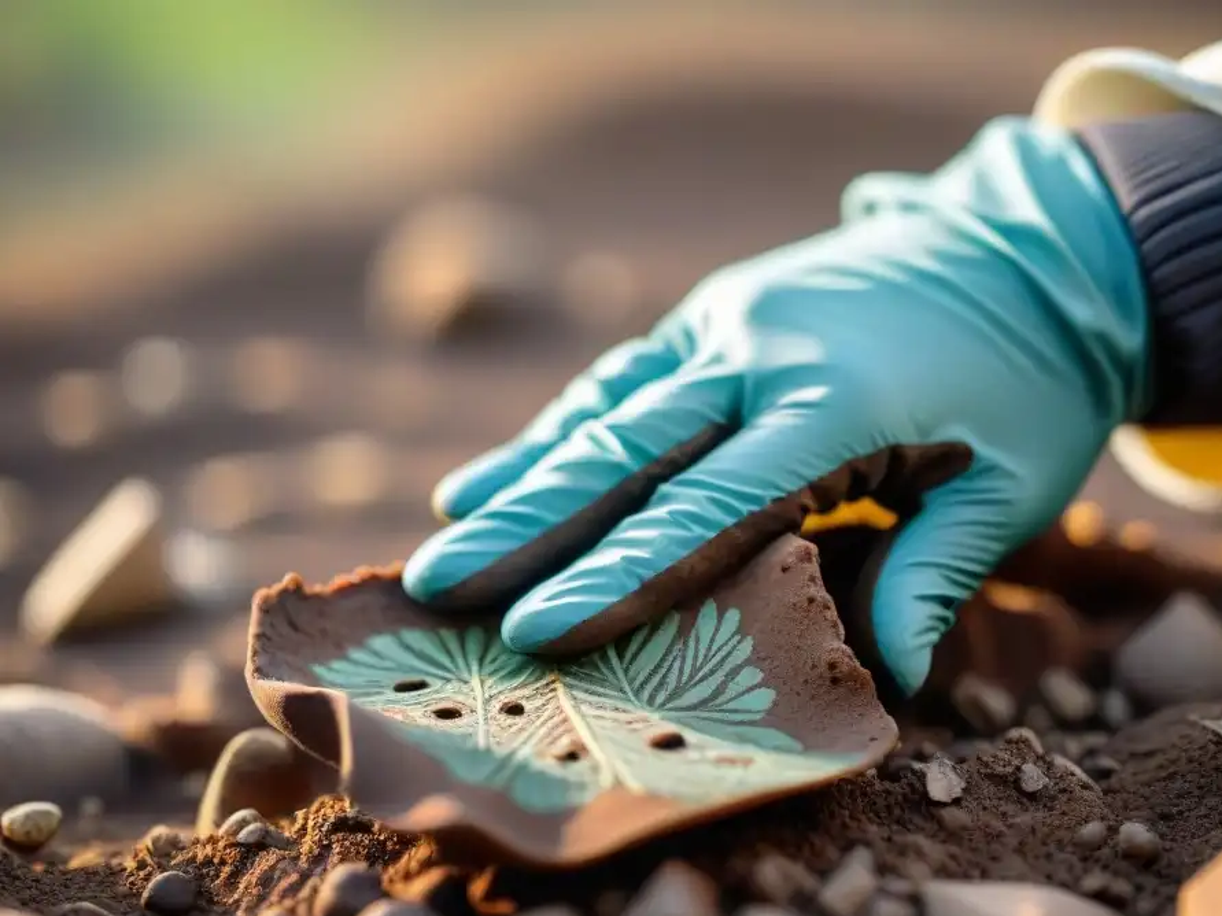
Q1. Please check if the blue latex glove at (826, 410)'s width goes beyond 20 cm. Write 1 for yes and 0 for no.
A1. 0

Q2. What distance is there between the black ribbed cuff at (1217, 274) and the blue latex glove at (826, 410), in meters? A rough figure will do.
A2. roughly 0.11 m

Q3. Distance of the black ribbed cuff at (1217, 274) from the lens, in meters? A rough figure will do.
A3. roughly 0.49 m

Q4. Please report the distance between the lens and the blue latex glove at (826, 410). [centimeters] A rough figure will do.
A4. roughly 45 cm

